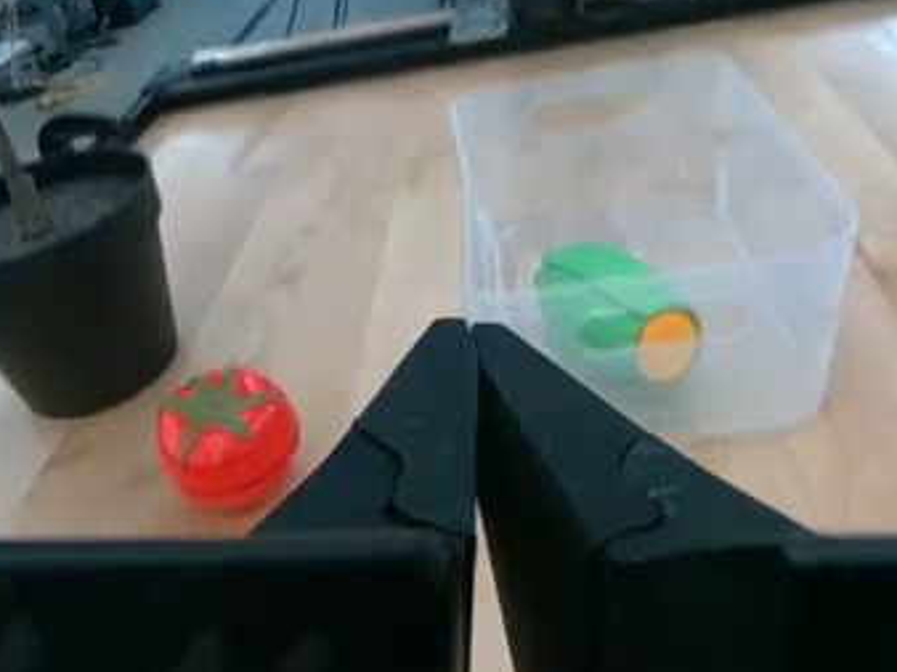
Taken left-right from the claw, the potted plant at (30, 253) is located 16.4 centimeters to the left.
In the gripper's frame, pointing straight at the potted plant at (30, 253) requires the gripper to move down.
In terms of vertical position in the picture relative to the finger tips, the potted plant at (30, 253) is further up.
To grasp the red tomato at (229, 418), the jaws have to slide left.
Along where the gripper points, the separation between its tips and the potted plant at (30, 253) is 23.2 centimeters.
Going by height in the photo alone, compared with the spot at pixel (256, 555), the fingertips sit higher.
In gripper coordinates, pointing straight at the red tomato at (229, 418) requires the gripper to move down.
